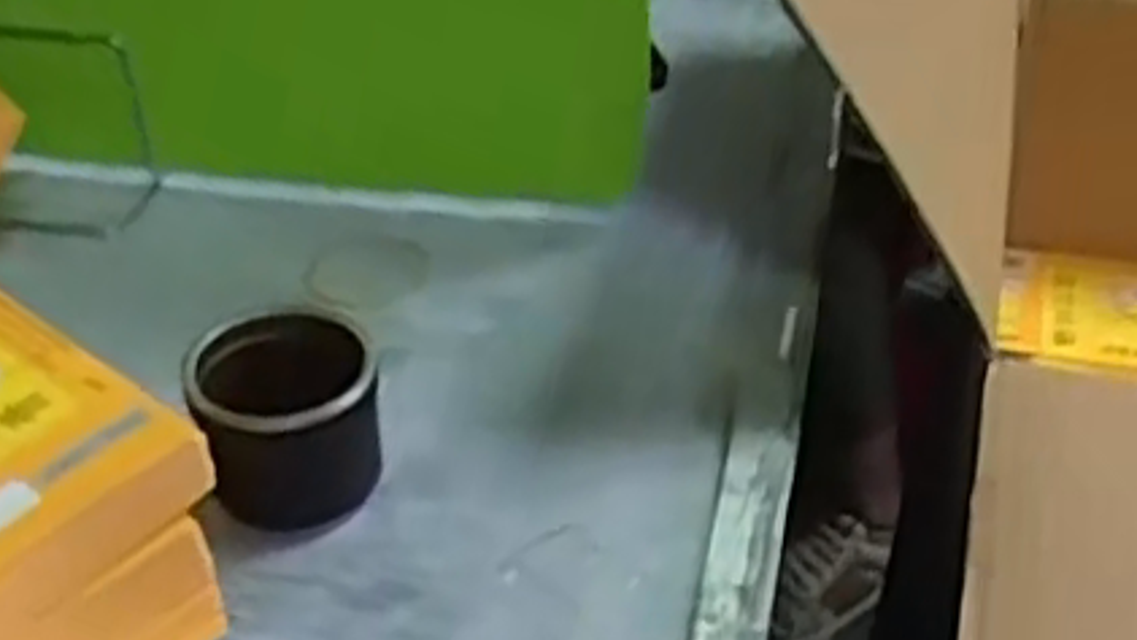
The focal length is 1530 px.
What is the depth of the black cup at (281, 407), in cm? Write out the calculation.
Edge pixels: (284, 309), (284, 531)
Physical span ≈ 7.9 cm
Span in pixels = 531 − 309 = 222 px
Depth = focal length × physical span ÷ span in pixels = 1530 × 7.9 ÷ 222 = 54.4 cm
